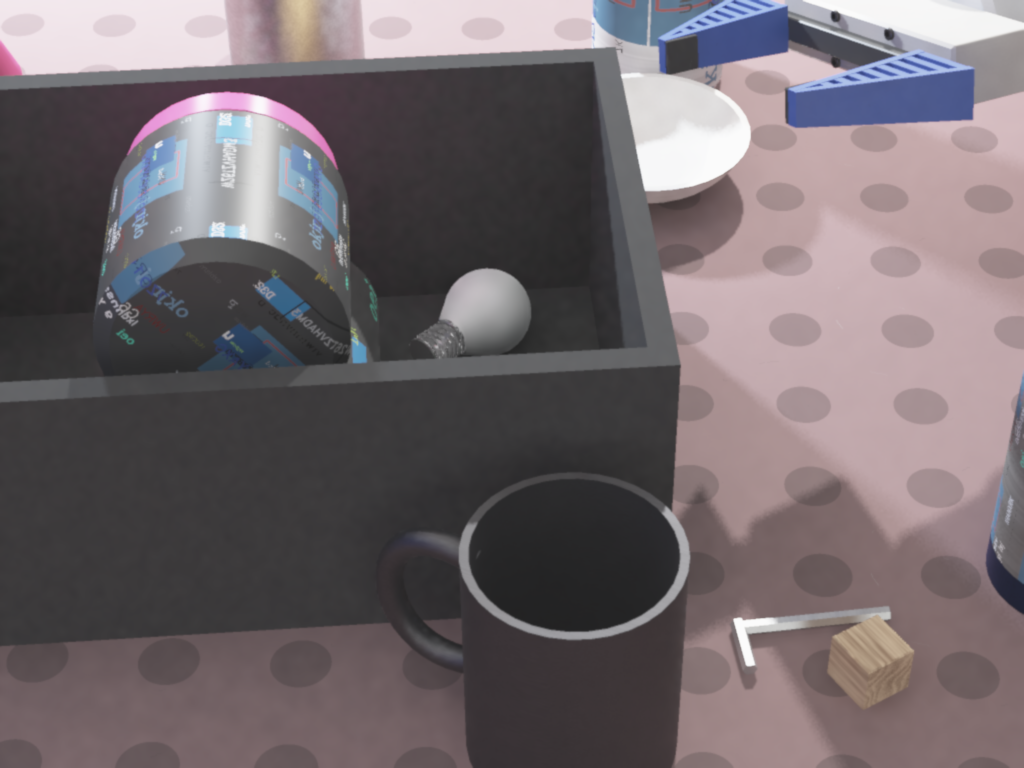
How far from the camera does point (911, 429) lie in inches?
33.42

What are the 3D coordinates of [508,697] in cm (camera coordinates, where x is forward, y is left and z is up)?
(67.0, 0.1, -10.2)

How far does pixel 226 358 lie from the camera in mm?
717

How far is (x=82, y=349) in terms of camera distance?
88.7 centimetres

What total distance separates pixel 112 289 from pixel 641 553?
0.659ft

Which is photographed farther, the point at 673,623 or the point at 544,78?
the point at 544,78

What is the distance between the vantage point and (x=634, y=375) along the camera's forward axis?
0.699 meters

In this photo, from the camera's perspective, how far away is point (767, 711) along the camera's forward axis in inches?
29.07

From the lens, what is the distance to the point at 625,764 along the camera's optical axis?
688mm

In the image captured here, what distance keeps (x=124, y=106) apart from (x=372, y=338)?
0.459 feet

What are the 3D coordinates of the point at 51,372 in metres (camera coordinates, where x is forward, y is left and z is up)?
(0.876, 0.195, 0.005)

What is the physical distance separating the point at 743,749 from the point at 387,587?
5.43 inches

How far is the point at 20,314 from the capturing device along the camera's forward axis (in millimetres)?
904

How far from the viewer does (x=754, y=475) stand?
32.65 inches

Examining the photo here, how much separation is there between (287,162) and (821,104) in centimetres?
19.2

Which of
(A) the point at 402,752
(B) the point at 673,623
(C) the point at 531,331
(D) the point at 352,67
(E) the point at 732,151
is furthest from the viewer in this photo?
(E) the point at 732,151

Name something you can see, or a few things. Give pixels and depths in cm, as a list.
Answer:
- jar [225, 244]: 69.1 cm
- hex key [794, 624]: 76.4 cm

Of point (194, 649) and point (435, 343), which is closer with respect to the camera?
point (194, 649)
